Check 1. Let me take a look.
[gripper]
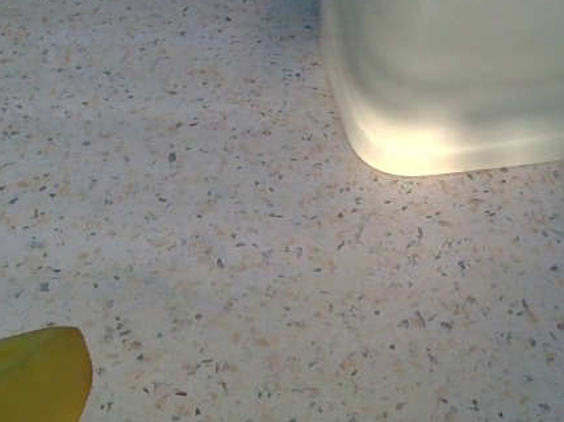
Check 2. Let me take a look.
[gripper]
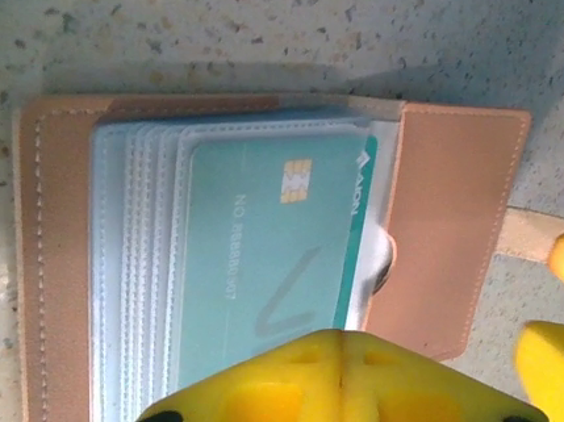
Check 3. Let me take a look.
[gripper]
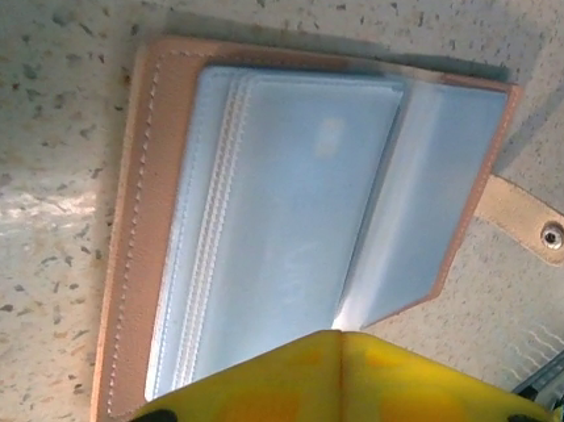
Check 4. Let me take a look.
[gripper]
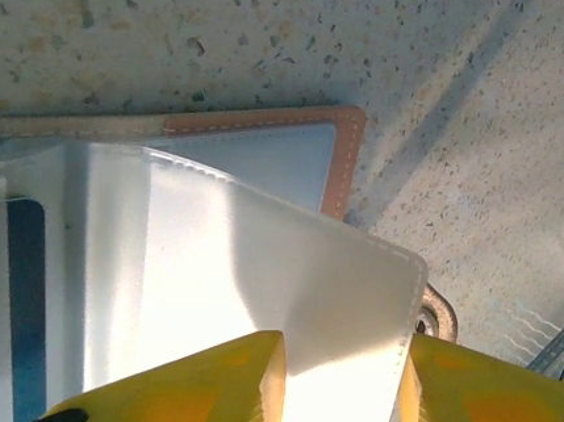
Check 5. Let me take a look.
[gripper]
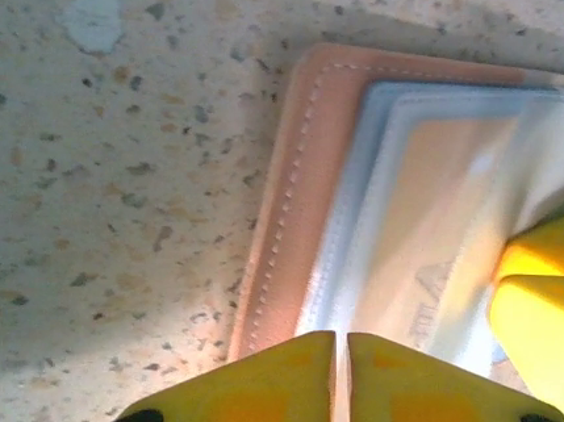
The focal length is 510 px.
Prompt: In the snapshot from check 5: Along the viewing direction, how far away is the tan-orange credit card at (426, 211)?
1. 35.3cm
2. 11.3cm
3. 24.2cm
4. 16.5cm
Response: 2

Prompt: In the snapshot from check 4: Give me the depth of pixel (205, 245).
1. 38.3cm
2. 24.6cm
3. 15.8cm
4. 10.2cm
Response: 4

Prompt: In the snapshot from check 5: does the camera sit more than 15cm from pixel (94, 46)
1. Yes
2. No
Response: 2

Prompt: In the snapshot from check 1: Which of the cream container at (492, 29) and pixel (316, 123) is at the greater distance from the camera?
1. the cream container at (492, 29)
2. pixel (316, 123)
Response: 2

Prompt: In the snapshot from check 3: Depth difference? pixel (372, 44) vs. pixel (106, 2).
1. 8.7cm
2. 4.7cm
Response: 2

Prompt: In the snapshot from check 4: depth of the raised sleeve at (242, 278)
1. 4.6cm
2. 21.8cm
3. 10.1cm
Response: 3

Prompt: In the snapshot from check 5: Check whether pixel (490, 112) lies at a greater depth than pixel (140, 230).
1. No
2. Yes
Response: 2

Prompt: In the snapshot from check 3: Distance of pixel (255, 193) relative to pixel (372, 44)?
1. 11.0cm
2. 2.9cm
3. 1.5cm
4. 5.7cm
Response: 4

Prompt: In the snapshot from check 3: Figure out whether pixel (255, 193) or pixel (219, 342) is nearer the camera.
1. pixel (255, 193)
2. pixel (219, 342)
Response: 1

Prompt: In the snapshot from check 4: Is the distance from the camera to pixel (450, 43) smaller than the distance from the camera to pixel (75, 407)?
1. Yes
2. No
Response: 2

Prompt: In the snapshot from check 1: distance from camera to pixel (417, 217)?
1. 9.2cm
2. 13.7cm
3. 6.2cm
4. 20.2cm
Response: 4

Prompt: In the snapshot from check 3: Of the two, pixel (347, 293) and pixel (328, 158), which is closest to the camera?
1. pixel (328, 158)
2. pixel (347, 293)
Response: 1

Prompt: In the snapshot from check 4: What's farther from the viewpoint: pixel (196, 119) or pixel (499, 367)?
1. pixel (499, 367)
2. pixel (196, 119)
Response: 2

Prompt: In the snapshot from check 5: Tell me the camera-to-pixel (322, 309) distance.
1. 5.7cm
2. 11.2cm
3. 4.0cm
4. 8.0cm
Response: 2

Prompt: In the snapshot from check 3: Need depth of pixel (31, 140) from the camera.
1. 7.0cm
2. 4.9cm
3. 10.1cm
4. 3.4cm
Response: 3

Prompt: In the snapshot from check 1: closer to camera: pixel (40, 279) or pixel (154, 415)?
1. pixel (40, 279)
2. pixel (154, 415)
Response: 2

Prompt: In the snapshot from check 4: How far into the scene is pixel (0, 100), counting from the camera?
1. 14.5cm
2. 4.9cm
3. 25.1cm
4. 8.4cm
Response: 4

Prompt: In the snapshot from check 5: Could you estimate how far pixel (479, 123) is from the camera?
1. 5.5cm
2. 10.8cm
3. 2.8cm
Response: 2

